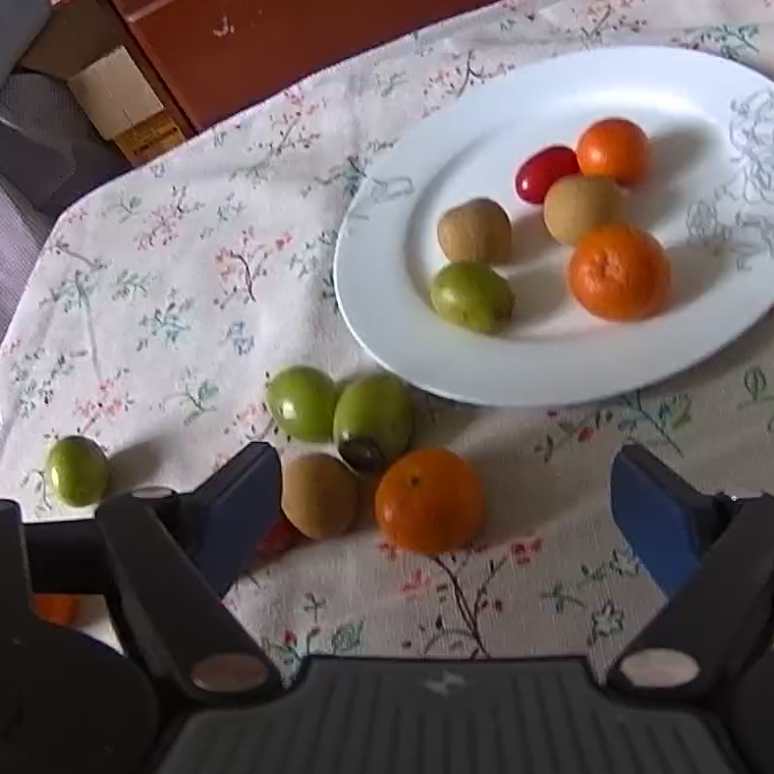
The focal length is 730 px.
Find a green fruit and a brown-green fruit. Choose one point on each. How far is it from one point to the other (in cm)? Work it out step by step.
Green fruit: pixel (303, 398), depth ≈ 25.5 cm
Brown-green fruit: pixel (477, 230), depth ≈ 27.3 cm
Gap across the image ≈ 8.7 cm
Depth gap = 27.3 - 25.5 = 1.8 cm
Total distance = √(gap across the image² + depth gap²) = √(8.7² + 1.8²) = 8.9 cm
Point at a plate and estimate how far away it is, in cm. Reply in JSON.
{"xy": [734, 194], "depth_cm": 26.5}
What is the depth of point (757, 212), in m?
0.248
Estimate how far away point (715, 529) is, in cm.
9.0
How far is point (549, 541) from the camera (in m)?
0.205
